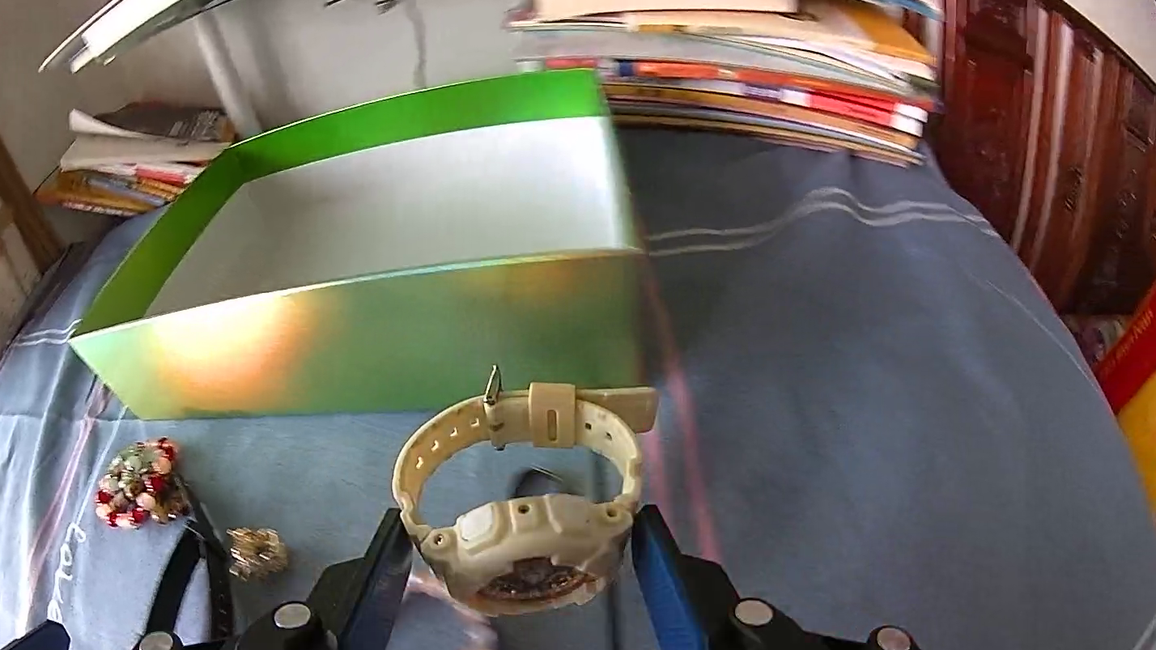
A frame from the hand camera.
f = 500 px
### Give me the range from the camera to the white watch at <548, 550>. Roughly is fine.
4in.

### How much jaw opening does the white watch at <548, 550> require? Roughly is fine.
2in.

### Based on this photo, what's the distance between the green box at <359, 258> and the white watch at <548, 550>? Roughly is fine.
9in.

